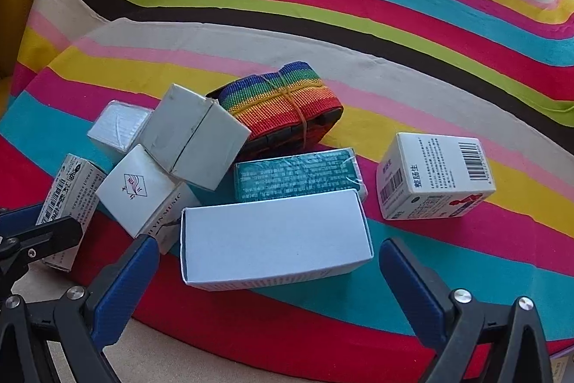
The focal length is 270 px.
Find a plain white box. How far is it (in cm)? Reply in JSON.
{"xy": [189, 135], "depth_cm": 11.6}
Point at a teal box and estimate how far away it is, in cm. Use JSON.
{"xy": [333, 170], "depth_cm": 14.0}
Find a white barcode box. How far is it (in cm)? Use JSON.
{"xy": [72, 195], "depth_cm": 13.0}
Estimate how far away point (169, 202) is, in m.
0.120
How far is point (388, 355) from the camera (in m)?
0.105
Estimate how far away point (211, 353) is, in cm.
11.4
